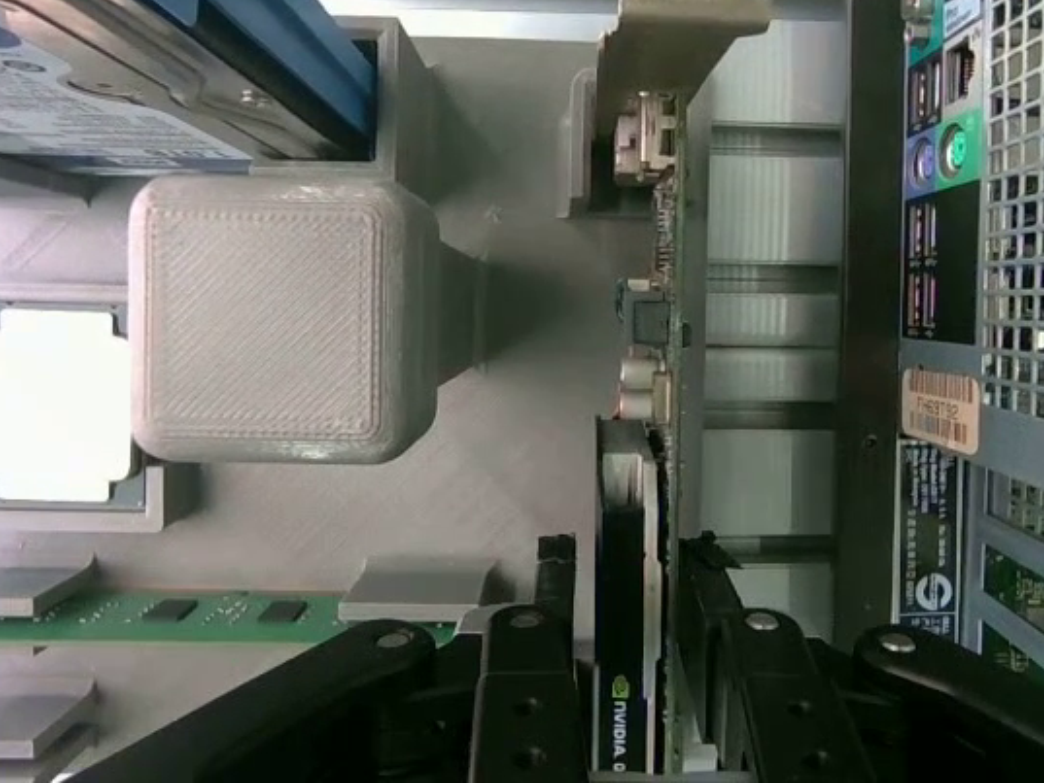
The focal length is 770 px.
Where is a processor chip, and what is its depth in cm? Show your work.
Location: (43, 401)
Opposite edges: (53, 311), (53, 500)
Apparent size = 500 - 311 = 189 px
True size ~ 4.9 cm
Depth = focal length * true size / apparent size = 770 * 4.9 / 189 = 20.0 cm
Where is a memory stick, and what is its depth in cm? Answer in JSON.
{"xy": [168, 611], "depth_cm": 19.9}
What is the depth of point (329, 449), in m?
0.075
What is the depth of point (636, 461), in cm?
14.4
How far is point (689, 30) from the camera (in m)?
0.099
